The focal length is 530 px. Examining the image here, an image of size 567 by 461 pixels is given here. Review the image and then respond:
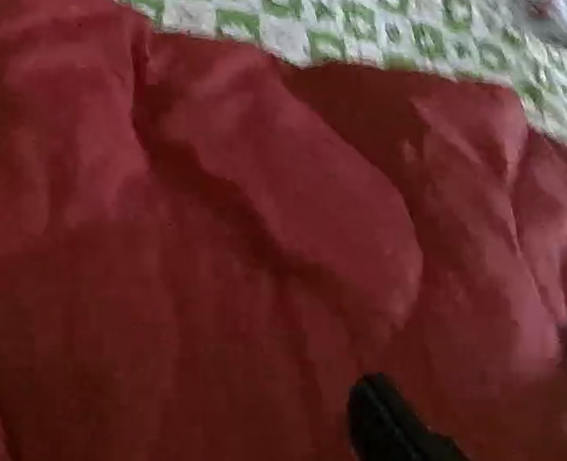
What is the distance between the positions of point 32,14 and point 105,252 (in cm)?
10.7

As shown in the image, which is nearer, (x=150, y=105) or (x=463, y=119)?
(x=150, y=105)

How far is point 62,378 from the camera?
0.125 meters

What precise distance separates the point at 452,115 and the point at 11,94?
0.194 meters

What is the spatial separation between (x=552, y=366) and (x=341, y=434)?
0.314 feet

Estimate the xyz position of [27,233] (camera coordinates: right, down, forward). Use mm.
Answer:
(-74, 1, 140)

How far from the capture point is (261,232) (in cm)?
17.3

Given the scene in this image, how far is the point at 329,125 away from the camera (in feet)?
0.755

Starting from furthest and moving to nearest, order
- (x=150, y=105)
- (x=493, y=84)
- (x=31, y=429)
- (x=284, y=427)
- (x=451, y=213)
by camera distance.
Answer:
(x=493, y=84)
(x=451, y=213)
(x=150, y=105)
(x=284, y=427)
(x=31, y=429)

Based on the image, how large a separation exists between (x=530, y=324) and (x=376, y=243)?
0.238 feet

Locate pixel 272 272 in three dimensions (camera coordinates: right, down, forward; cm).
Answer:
(-0.3, 1.3, 16.8)

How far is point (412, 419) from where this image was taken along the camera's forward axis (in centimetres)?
9.5

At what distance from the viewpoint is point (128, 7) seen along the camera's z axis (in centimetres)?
20.7

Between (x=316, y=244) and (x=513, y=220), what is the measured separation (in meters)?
0.105

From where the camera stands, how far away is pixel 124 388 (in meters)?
0.129

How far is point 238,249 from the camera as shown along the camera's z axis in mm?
167

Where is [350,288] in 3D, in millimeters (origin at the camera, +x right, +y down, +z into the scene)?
(23, 19, 176)

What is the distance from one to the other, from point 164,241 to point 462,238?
0.121m

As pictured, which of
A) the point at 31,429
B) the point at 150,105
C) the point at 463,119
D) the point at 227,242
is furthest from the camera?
the point at 463,119

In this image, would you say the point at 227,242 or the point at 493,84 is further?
the point at 493,84

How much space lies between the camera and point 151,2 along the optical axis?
39.0cm

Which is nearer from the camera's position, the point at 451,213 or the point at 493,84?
the point at 451,213

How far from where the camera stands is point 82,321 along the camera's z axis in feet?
0.439
